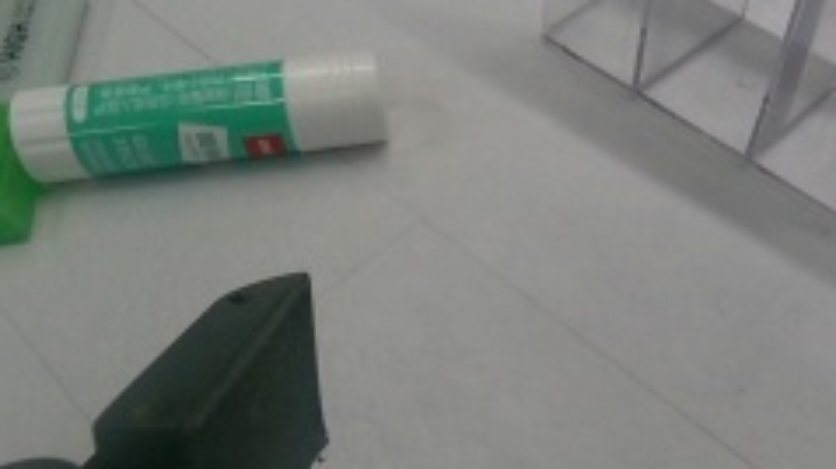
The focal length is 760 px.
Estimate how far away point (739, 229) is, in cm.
20.5
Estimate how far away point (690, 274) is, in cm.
19.6
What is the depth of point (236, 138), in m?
0.20
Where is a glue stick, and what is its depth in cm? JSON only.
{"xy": [288, 106], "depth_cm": 20.2}
